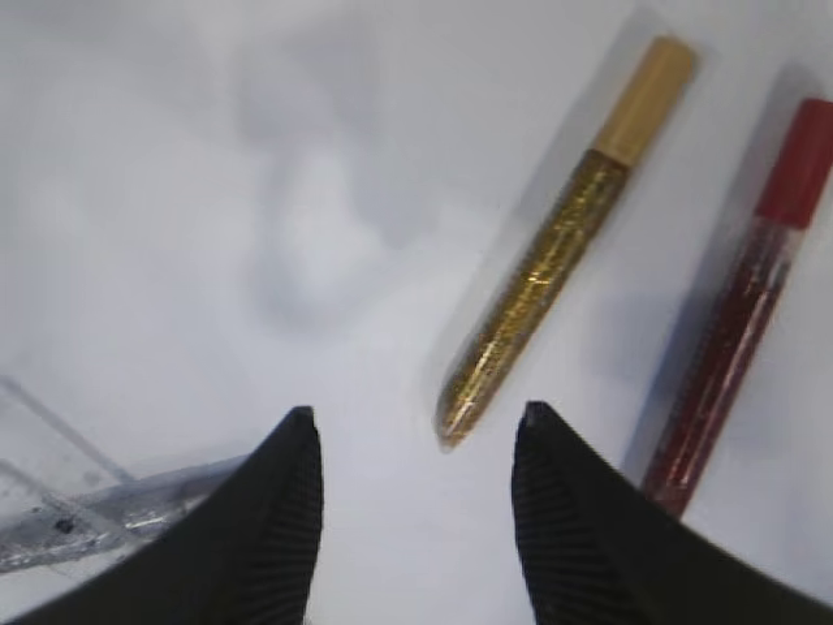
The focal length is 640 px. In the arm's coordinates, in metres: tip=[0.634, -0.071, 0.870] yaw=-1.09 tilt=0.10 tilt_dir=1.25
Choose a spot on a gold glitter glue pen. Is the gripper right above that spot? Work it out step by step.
Gold glitter glue pen: at (562, 240)
Where the gripper would land: (424, 287)
Error right in the picture ≈ 0.038 m
Error up in the picture ≈ 0.019 m
Picture right, in the arm's axes = (cos(yaw), sin(yaw)) = (cos(-1.09), sin(-1.09)) = (0.462, -0.887)
Picture up, in the arm's axes = (-sin(yaw), cos(yaw)) = (0.887, 0.462)
Move = error right × picture right + error up × picture up = 0.038 × (0.462, -0.887) + 0.019 × (0.887, 0.462) = (0.034, -0.025) m
Target = tip + move = (0.634, -0.071) + (0.034, -0.025) = (0.668, -0.096) m
Distance to move = √(0.034² + (-0.025)²) = 0.042 m
Lined up (within 0.02 m)? 0.042 ≥ 0.02, so no
